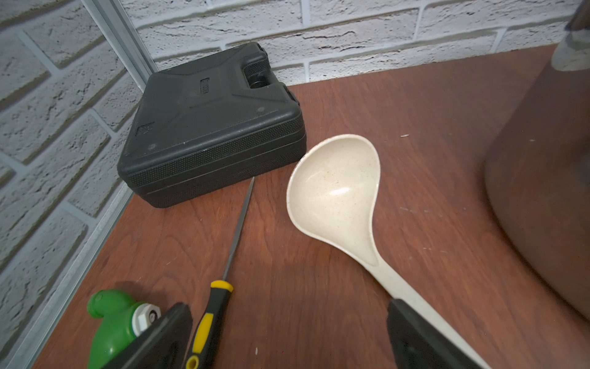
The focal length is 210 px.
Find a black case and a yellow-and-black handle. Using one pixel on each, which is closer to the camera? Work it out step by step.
Black case: pixel (218, 128), depth ≈ 20.3 cm
Yellow-and-black handle: pixel (206, 339), depth ≈ 14.2 cm
Comparison: 14.2 < 20.3
Answer: yellow-and-black handle
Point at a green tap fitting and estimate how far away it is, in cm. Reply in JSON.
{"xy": [127, 315], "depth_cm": 15.1}
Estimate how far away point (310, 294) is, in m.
0.16
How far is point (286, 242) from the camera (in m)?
0.19
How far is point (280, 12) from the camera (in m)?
0.33
